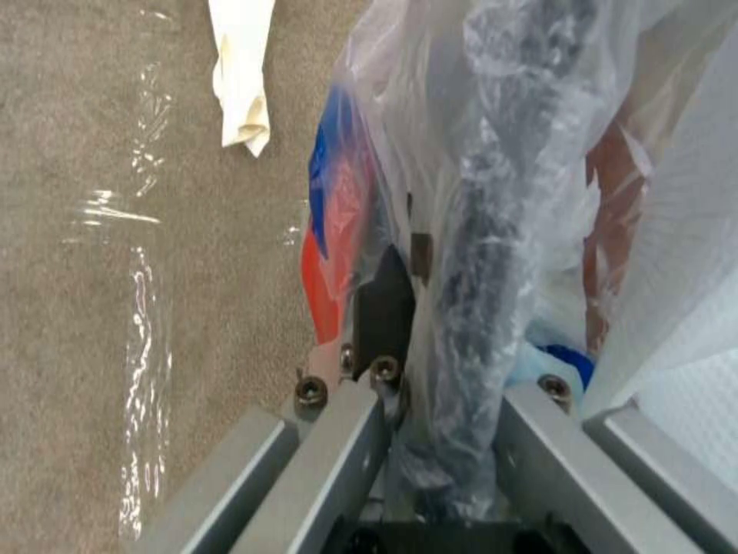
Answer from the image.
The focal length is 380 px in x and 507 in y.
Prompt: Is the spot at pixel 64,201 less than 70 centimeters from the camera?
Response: yes

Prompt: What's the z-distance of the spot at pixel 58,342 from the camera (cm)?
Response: Roughly 35.8 centimeters.

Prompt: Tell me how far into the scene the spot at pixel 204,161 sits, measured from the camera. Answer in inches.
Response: The camera is 16.5 inches from the spot at pixel 204,161.

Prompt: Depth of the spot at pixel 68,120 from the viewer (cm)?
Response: Close to 38.8 centimeters.

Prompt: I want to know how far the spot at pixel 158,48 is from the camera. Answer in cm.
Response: Its depth is about 42.2 centimeters.

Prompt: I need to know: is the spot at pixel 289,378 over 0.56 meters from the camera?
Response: no

